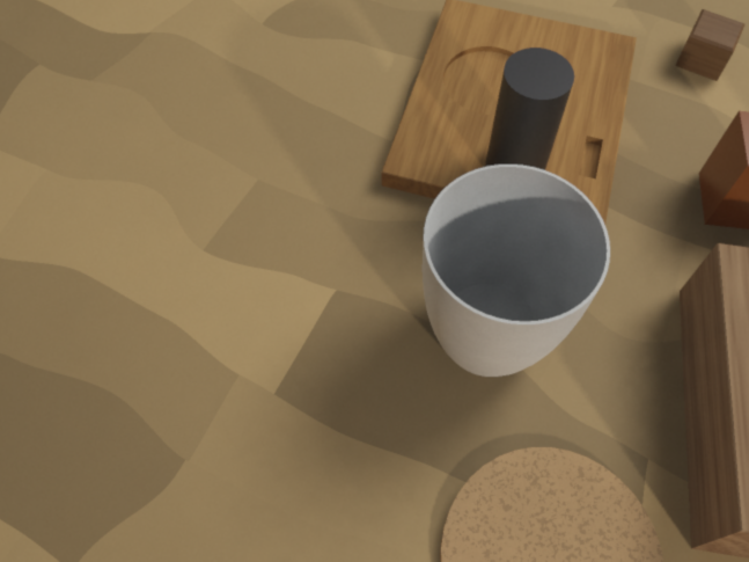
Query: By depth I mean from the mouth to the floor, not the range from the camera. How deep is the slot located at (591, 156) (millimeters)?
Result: 5
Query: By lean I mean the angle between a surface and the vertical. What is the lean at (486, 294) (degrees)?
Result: 90
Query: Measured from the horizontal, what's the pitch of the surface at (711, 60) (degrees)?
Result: 90
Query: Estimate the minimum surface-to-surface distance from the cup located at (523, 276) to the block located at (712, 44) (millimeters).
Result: 173
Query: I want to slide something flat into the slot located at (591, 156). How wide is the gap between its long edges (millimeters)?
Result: 9
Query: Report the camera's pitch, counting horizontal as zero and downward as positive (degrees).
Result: 62
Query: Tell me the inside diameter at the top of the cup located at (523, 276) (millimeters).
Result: 64
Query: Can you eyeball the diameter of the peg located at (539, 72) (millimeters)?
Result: 30
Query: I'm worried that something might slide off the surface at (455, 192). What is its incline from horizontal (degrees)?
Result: 89
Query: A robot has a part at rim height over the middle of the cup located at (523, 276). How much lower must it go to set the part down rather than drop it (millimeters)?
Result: 77
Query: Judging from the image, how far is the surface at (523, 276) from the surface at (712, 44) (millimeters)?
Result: 180
